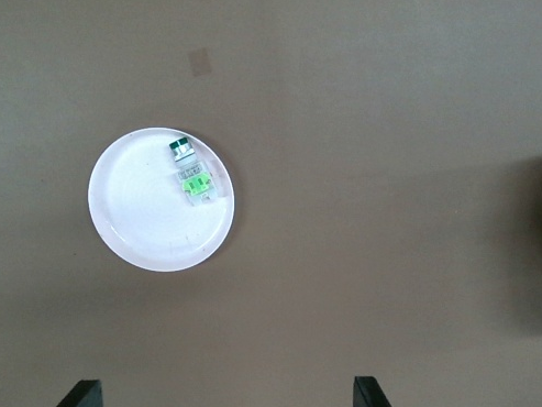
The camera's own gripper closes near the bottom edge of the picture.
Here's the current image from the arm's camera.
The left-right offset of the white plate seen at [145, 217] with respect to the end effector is 13.7 cm to the left.
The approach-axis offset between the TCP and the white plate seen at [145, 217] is 40.1 cm.
